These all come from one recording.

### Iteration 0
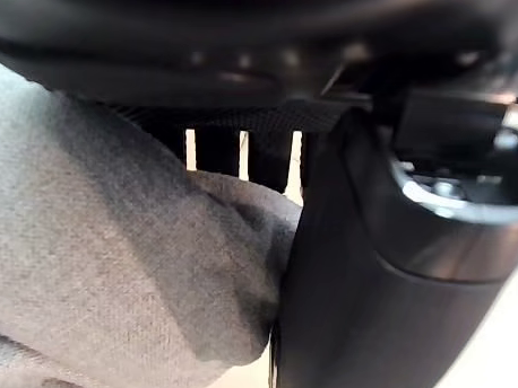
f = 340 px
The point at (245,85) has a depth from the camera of 54 mm.
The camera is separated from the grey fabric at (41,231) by 56 mm.
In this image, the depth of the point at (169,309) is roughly 63 mm.
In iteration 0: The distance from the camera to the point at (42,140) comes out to 60 mm.

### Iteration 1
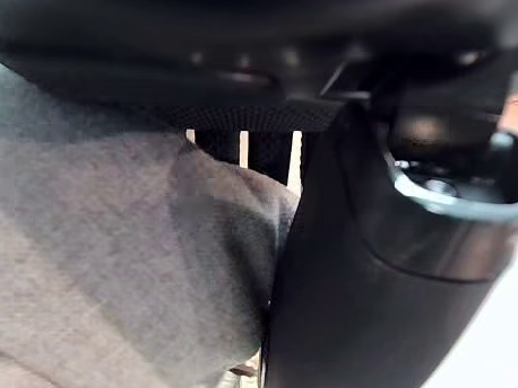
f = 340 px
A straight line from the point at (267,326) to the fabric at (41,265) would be 47 mm long.
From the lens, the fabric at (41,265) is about 57 mm away.
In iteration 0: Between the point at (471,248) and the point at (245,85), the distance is 41 mm.
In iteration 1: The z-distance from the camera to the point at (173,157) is 67 mm.
